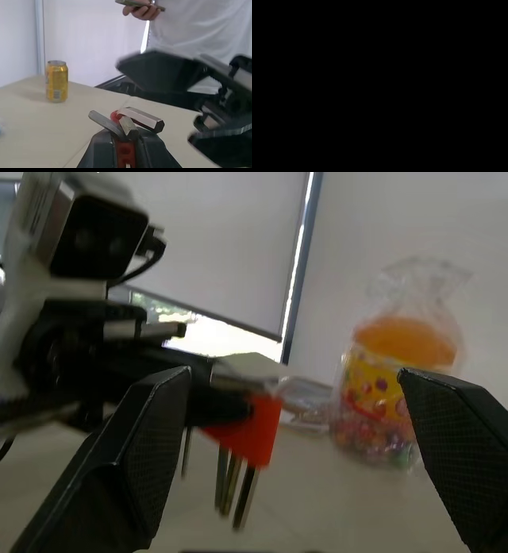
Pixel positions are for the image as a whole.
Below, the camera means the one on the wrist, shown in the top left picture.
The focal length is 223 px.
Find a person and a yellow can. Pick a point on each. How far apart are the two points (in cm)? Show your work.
Person: pixel (202, 21), depth ≈ 81.0 cm
Yellow can: pixel (56, 81), depth ≈ 63.1 cm
Offset across the image ≈ 56.3 cm
Depth offset = 81.0 - 63.1 = 17.9 cm
Distance = √(offset across the image² + depth offset²) = √(56.3² + 17.9²) = 59.1 cm
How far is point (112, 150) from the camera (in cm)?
7.3
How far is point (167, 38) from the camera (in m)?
0.863
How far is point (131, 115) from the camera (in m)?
0.096
